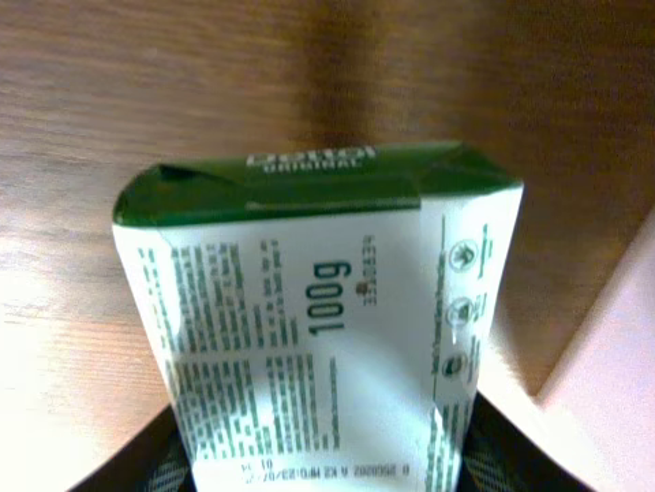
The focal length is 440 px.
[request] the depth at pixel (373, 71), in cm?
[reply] 9.5
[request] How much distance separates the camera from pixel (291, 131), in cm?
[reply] 10.1
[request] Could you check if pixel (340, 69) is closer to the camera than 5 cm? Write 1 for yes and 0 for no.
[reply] 0
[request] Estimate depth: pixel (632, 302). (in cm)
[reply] 11.9
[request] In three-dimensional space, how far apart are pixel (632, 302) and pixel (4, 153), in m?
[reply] 0.163
